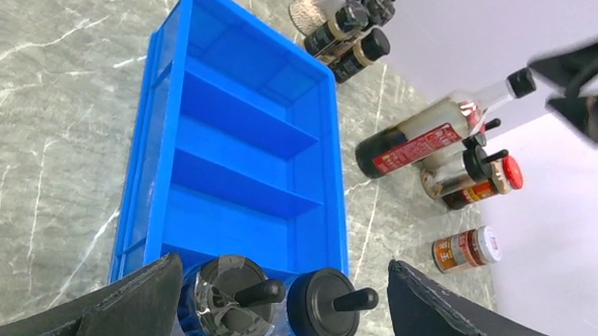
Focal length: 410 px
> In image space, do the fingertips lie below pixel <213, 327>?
No
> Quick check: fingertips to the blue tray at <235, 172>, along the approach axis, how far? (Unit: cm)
~18.4cm
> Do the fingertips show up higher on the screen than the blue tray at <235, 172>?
No
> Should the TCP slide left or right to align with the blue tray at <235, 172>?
Left
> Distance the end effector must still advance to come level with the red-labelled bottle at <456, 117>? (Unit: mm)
~352mm
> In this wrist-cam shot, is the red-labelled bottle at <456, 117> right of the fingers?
Yes
